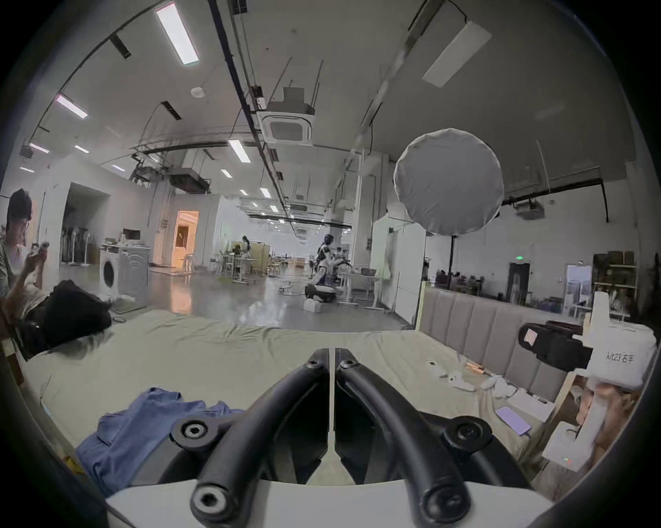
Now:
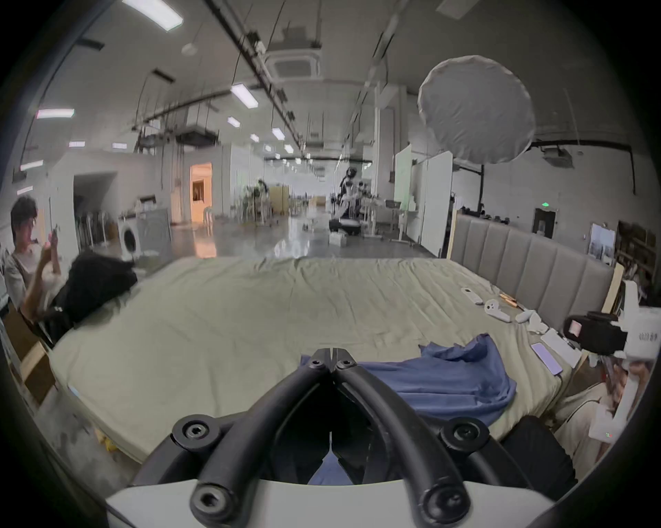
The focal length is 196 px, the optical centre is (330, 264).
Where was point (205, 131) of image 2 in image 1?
[198, 177]
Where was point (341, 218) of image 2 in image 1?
[317, 284]
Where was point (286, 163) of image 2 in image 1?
[270, 222]
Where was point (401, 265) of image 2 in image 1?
[368, 340]
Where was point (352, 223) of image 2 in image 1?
[328, 289]
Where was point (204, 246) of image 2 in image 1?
[180, 295]
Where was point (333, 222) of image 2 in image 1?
[309, 288]
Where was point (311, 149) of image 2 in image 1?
[295, 211]
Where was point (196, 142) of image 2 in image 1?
[188, 187]
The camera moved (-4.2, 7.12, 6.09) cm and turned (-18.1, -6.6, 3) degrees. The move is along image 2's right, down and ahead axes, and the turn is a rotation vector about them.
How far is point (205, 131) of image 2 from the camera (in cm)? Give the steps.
In image 1: (198, 177)
Lens distortion: too large to triangulate
Depth ≈ 477.0 cm
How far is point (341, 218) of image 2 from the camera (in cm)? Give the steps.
In image 1: (317, 284)
Lens distortion: small
With the camera's turn undone = (317, 284) rotated by (18.1, 6.6, -3) degrees = (339, 221)
Shift in y = 221 - 218 = 3 px, too small to triangulate
Depth ≈ 434.7 cm
